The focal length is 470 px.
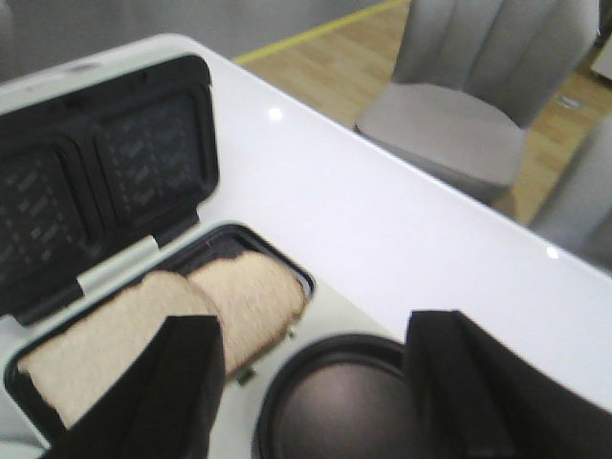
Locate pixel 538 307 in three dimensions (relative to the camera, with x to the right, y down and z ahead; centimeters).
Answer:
(27.9, 10.6, 56.3)

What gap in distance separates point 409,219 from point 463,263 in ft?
0.295

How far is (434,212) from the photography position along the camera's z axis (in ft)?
2.132

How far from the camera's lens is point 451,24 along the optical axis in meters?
1.390

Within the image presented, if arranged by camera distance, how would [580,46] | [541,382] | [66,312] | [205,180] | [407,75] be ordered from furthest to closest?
[407,75] → [580,46] → [205,180] → [66,312] → [541,382]

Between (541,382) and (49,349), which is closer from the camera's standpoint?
(541,382)

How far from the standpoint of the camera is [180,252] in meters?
0.473

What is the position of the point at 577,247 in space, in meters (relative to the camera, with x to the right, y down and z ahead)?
(0.604, 0.063, 1.048)

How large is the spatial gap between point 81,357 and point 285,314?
0.166 m

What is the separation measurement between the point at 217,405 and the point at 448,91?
1544mm

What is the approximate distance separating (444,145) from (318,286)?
947mm

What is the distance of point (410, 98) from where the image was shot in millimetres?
1447

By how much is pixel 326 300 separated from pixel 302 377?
8.3 cm

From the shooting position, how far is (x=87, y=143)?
36.2 cm

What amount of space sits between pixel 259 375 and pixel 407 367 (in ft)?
1.013

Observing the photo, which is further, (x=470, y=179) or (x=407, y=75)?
(x=407, y=75)

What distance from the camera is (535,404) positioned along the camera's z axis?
0.073 meters

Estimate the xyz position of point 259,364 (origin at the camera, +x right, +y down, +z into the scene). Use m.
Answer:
(-0.037, 0.124, 0.401)

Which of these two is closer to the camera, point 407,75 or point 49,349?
point 49,349

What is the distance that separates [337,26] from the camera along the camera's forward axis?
2.899 m

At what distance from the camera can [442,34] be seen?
1.408 meters

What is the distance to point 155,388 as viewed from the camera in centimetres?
9.5

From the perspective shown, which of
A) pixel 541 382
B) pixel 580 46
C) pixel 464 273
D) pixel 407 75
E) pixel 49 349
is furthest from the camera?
pixel 407 75
